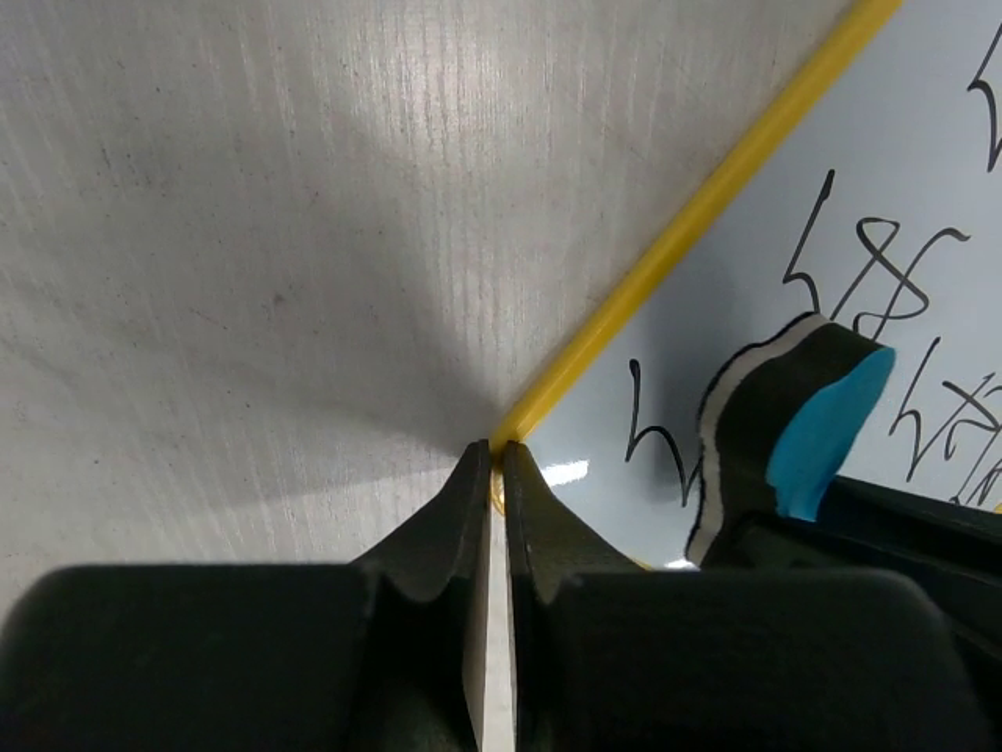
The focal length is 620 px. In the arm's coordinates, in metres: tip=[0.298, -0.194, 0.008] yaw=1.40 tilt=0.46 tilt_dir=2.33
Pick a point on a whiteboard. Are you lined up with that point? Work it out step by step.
Whiteboard: pixel (736, 329)
Where the gripper would land: (494, 449)
Offset right in the image ≈ 0.064 m
Offset up in the image ≈ 0.024 m
Image right, in the arm's axes = (cos(yaw), sin(yaw)) = (cos(1.40), sin(1.40)) = (0.170, 0.985)
Image up, in the arm's axes = (-sin(yaw), cos(yaw)) = (-0.985, 0.170)
Move = offset right × image right + offset up × image up = 0.064 × (0.170, 0.985) + 0.024 × (-0.985, 0.170) = (-0.013, 0.067) m
Target = tip + move = (0.298, -0.194) + (-0.013, 0.067) = (0.285, -0.127) m
Distance to move = √((-0.013)² + 0.067²) = 0.068 m
Lined up (within 0.02 m)? 0.068 ≥ 0.02, so no
